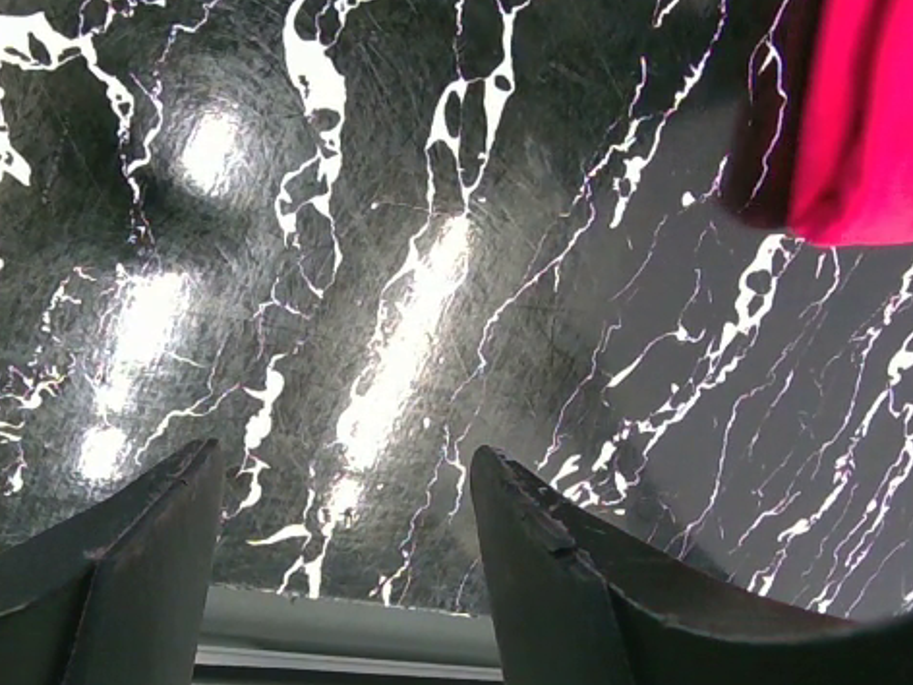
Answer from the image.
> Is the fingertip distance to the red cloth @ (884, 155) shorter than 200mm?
no
